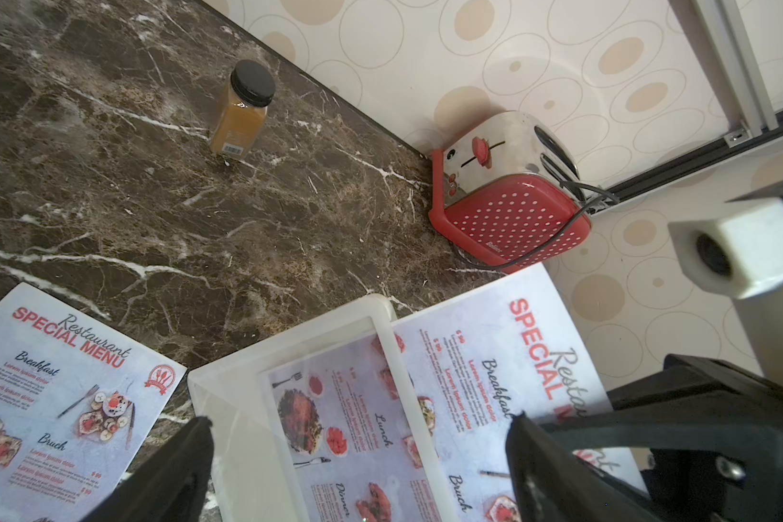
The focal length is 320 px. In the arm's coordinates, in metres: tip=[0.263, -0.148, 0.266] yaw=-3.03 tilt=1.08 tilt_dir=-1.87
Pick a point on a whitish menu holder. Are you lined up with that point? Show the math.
Whitish menu holder: at (261, 501)
Where the gripper would land if lowered vertically: (179, 432)
Error right in the picture ≈ 0.055 m
Error up in the picture ≈ -0.043 m
Picture right, in the arm's axes = (cos(yaw), sin(yaw)) = (cos(-3.03), sin(-3.03)) = (-0.994, -0.111)
Picture up, in the arm's axes = (-sin(yaw), cos(yaw)) = (0.111, -0.994)
Move = error right × picture right + error up × picture up = 0.055 × (-0.994, -0.111) + (-0.043) × (0.111, -0.994) = (-0.059, 0.037) m
Goal = tip + move = (0.263, -0.148) + (-0.059, 0.037) = (0.204, -0.111) m
Distance to move = √((-0.059)² + 0.037²) = 0.070 m
Lined up (within 0.02 m)? 0.070 ≥ 0.02, so no
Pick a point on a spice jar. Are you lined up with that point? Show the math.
Spice jar: at (248, 93)
Where the gripper would land if lowered vertically: (179, 432)
Error right in the picture ≈ -0.022 m, ignoring height (the point only appears right of the landing spot because of the viewpoint)
Error up in the picture ≈ 0.276 m
Picture right, in the arm's axes = (cos(yaw), sin(yaw)) = (cos(-3.03), sin(-3.03)) = (-0.994, -0.111)
Picture up, in the arm's axes = (-sin(yaw), cos(yaw)) = (0.111, -0.994)
Move = error right × picture right + error up × picture up = -0.022 × (-0.994, -0.111) + 0.276 × (0.111, -0.994) = (0.053, -0.272) m
Goal = tip + move = (0.263, -0.148) + (0.053, -0.272) = (0.316, -0.420) m
Distance to move = √(0.053² + (-0.272)²) = 0.277 m
Lined up (within 0.02 m)? 0.277 ≥ 0.02, so no
